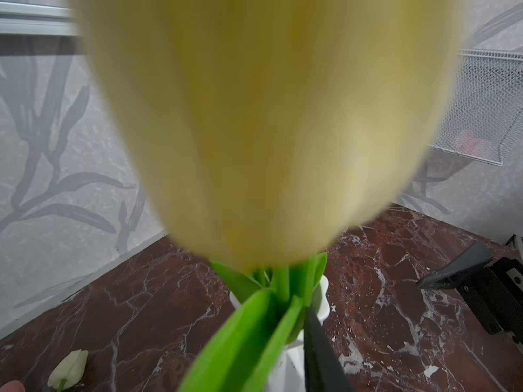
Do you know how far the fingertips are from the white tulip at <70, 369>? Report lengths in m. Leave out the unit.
0.379

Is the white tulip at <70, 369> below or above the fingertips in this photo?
below

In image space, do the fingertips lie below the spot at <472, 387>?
no

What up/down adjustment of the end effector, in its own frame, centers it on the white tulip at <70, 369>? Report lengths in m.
down by 0.234

